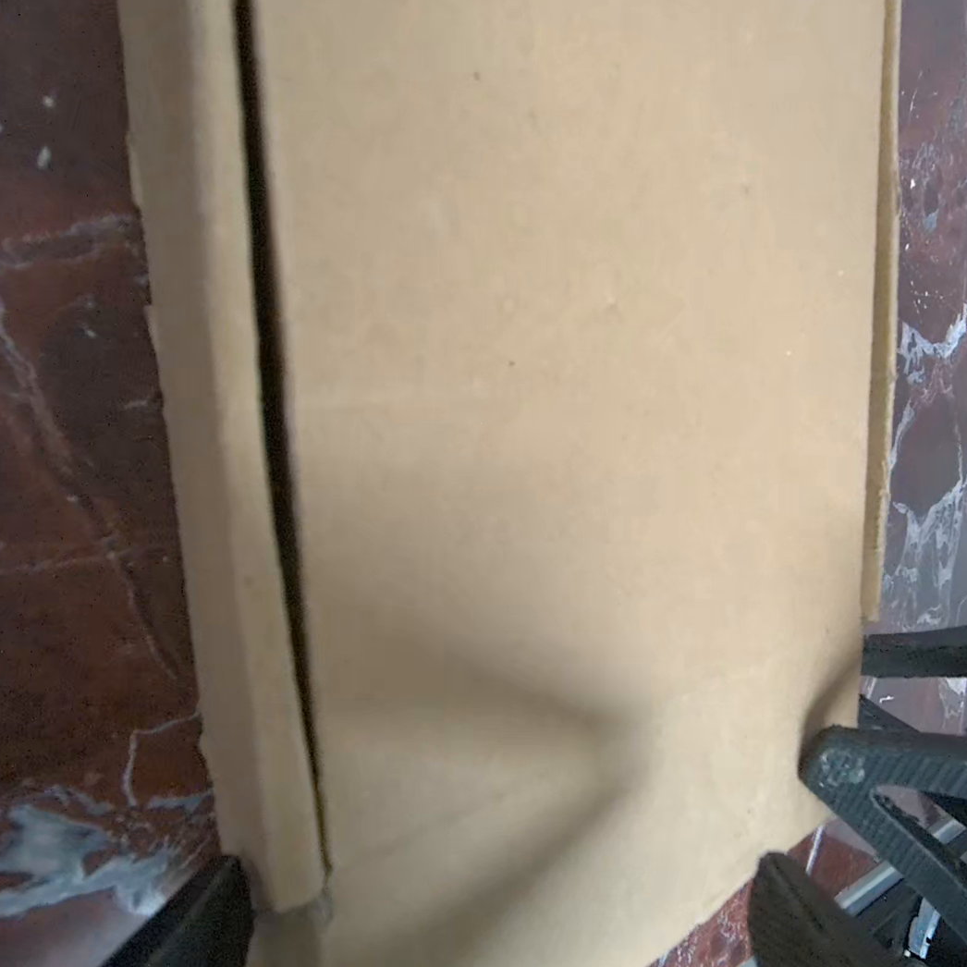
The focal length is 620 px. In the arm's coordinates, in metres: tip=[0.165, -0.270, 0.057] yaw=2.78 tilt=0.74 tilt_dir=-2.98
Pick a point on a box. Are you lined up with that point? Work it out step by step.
Box: pixel (524, 227)
Where the gripper would land, going straight down: (462, 868)
Offset right in the image ≈ 0.011 m
Offset up in the image ≈ 0.093 m
Image right, in the arm's axes = (cos(yaw), sin(yaw)) = (cos(2.78), sin(2.78)) = (-0.935, 0.354)
Image up, in the arm's axes = (-sin(yaw), cos(yaw)) = (-0.354, -0.935)
Move = offset right * image right + offset up * image up = 0.011 * (-0.935, 0.354) + 0.093 * (-0.354, -0.935) = (-0.043, -0.083) m
New position = tip + move = (0.165, -0.270) + (-0.043, -0.083) = (0.122, -0.353) m
Length of the move = sqrt((-0.043)^2 + (-0.083)^2) = 0.093 m
Lined up (within 0.02 m)? 0.093 >= 0.02, so no
